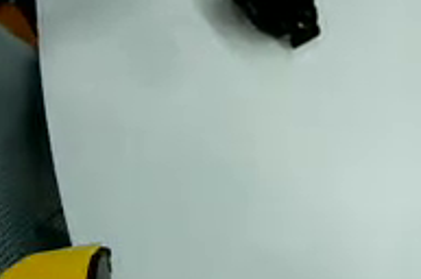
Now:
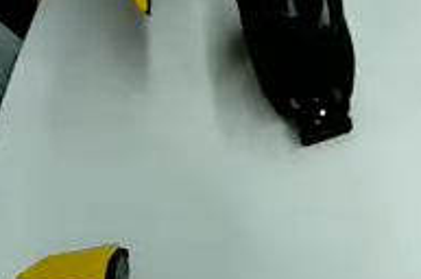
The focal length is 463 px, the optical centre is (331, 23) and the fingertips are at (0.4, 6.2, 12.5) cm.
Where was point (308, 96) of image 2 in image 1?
[290, 18]
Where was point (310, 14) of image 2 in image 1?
out of view
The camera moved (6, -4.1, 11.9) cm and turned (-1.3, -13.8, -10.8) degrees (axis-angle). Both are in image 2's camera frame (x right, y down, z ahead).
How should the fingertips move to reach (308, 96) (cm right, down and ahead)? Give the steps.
In image 1: (290, 18)
Lens distortion: small
Without the rotation = (290, 18) rotated by (1.3, 13.8, 10.8) degrees = (404, 10)
Disparity in x = 404 - 308 = 96 px
Pixels from centre = 404 - 331 = 73 px
Depth = (focal length × move right - pixels from centre × move ahead) / disparity = (463 × 6 - 73 × 11.9) / 96 = (2778 - 868.7) / 96 = 1909.3 / 96 = 19.9 cm
Right of the camera = (x - centre x) × depth / focal length = (308 - 331) × 19.9 / 463 = -1.0 cm
Down from the camera = (y - centre y) × depth / focal length = (96 - 23) × 19.9 / 463 = 3.1 cm
From the fingertips = (right, down, depth) - fingertips = (-1.0, 3.1, 19.9) - (0.4, 6.2, 12.5) = (-1.4, -3.1, 7.4) cm
Between the fingers? no
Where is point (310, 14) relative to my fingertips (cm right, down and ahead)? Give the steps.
In image 1: out of view, so can't triangulate
Estimated depth ≈ 19.6 cm
Right of the camera = (x - centre x) × depth / focal length = (310 - 331) × 19.6 / 463 = -0.9 cm
Down from the camera = (y - centre y) × depth / focal length = (14 - 23) × 19.6 / 463 = -0.4 cm
From the fingertips = (right, down, depth) - fingertips = (-0.9, -0.4, 19.6) - (0.4, 6.2, 12.5) = (-1.3, -6.6, 7.1) cm
Between the fingers? no
